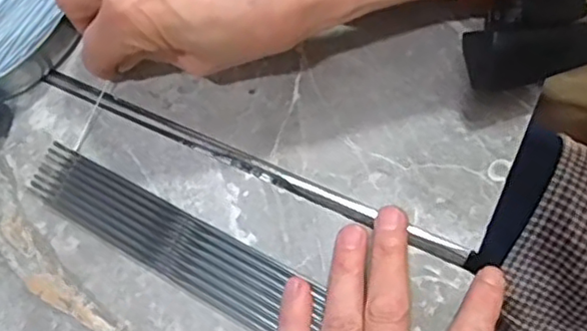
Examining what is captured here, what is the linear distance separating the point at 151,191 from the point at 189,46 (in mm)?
90

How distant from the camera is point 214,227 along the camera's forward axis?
0.314 metres

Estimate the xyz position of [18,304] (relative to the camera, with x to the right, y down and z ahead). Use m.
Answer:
(-0.136, 0.069, 0.310)

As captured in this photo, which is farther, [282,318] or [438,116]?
[438,116]

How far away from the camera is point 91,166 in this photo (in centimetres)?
32.5

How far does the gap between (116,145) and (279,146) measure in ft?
0.281

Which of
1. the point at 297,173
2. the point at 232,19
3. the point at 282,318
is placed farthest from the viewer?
the point at 297,173

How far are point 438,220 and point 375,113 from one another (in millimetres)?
63

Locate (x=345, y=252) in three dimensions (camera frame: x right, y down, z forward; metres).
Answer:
(0.024, 0.041, 0.296)

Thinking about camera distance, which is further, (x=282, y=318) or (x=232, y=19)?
(x=282, y=318)

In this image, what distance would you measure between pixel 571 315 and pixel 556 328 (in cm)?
1.6

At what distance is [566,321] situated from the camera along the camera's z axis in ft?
1.470

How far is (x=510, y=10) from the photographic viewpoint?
0.289 m

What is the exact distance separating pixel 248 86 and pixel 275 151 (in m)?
0.039

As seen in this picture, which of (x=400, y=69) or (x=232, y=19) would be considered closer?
(x=232, y=19)

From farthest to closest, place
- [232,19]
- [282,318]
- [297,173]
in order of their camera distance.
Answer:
[297,173] → [282,318] → [232,19]

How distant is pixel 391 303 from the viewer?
0.899 feet

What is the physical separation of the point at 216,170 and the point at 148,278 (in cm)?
6.3

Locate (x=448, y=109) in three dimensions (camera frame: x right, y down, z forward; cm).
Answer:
(7.9, -2.8, 32.0)

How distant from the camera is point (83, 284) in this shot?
31.1cm

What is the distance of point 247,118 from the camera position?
1.071ft

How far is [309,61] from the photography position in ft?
1.091

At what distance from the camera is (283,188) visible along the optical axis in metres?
0.317
